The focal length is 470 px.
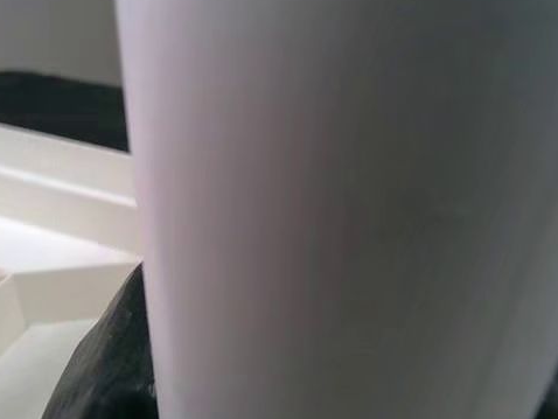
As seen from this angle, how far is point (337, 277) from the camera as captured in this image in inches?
1.90

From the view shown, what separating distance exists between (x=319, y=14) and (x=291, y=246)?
2.2 centimetres

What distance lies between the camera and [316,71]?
0.04m

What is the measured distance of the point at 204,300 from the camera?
55 mm

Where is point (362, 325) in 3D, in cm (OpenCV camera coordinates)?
(0.9, 1.2, 5.0)

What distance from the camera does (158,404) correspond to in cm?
6.2

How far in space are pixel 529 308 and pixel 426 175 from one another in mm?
22

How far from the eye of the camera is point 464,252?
0.05 m

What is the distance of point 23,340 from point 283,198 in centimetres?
18.7

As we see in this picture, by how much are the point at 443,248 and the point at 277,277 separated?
17mm

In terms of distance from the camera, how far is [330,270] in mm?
48

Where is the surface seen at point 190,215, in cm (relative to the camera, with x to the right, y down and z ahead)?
(-1.0, 0.1, 5.3)

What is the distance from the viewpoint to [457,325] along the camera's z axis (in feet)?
0.17

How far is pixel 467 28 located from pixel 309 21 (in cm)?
1.3

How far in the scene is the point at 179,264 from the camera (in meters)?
0.06

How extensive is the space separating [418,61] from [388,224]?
1.5 cm

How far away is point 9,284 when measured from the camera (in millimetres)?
199

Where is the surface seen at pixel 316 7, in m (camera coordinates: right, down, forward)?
(0.003, -0.017, 0.040)
